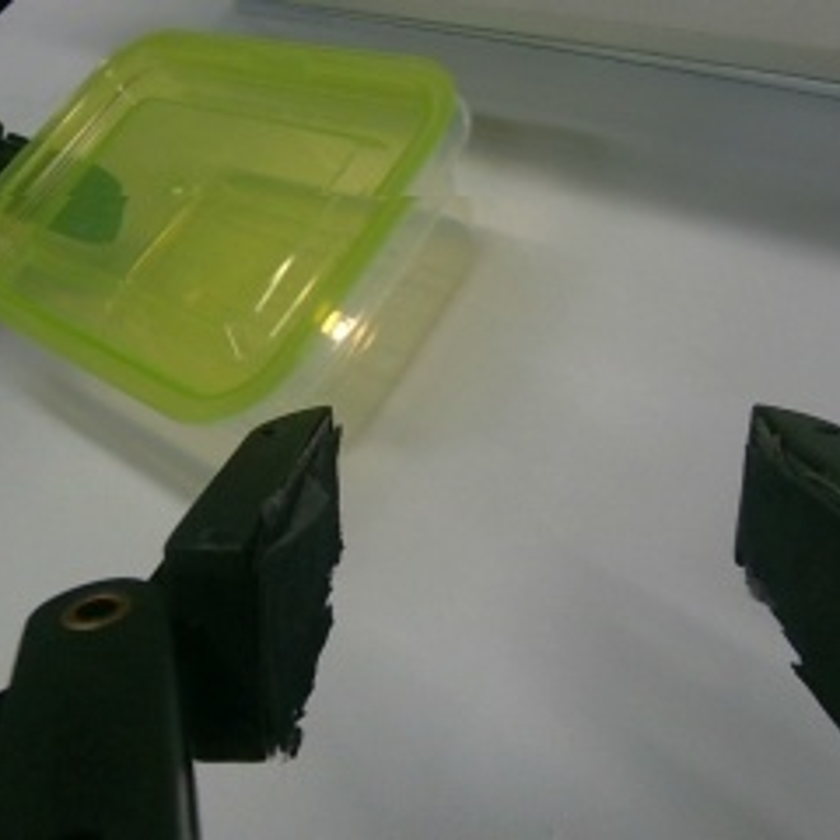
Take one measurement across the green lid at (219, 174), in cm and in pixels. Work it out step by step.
Actual span ≈ 11.1 cm
Edge pixels: (77, 359), (318, 46)
Span in pixels = √((318 - 77)² + (359 - 46)²) = 395 px
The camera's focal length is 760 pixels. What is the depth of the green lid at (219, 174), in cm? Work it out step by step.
Depth = focal length × actual span / span in pixels = 760 × 11.1 / 395 = 21.4 cm
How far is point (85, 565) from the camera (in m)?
0.223
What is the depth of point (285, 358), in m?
0.187
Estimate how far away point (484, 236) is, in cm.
22.9
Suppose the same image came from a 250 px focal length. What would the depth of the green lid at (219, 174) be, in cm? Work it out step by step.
Depth = focal length × actual span / span in pixels = 250 × 11.1 / 395 = 7.0 cm
